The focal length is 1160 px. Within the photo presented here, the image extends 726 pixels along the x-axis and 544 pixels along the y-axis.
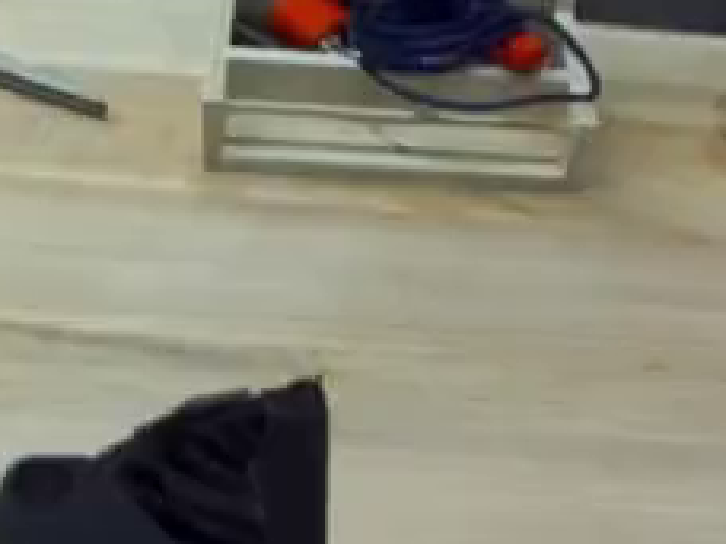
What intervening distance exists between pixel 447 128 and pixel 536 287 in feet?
0.312

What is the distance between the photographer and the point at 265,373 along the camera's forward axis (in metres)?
0.477

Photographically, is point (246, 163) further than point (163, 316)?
Yes

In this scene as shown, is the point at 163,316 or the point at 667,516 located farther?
the point at 163,316

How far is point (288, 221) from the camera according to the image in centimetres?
54.4

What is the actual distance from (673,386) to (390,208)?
15.6cm

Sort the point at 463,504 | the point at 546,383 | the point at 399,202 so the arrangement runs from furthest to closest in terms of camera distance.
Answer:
the point at 399,202
the point at 546,383
the point at 463,504

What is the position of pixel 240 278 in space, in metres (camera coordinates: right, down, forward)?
(-0.055, 0.003, 0.516)

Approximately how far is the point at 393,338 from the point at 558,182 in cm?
13.2

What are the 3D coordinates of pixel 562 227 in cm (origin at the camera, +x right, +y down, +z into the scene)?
(9.5, -2.1, 55.8)

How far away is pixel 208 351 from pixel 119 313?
44 mm

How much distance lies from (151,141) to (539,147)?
0.625 feet

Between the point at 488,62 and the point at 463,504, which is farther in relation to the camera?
the point at 488,62

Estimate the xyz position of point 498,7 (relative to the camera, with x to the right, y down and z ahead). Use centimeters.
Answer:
(6.7, -13.2, 58.9)

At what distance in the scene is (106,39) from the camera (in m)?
0.635

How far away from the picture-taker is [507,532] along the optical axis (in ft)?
1.424

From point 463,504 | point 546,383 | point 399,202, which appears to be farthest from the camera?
point 399,202

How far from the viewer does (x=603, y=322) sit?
516 millimetres

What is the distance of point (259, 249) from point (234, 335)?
5.5 centimetres

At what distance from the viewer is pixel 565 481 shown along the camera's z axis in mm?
453

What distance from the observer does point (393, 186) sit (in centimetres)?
56.9

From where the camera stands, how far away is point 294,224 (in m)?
0.544

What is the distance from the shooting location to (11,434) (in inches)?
17.52
